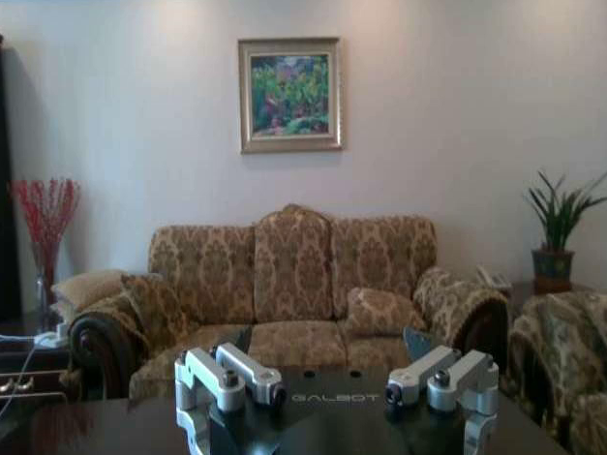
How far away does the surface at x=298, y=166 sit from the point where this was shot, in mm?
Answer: 2509 millimetres
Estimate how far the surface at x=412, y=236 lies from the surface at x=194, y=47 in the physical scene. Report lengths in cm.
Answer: 198 centimetres
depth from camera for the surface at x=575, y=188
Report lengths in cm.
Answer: 257 centimetres
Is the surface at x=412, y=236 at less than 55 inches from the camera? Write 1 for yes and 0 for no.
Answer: 0
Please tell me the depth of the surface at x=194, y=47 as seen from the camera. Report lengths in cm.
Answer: 247 centimetres
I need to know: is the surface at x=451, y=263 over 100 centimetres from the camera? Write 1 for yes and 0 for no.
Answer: 1
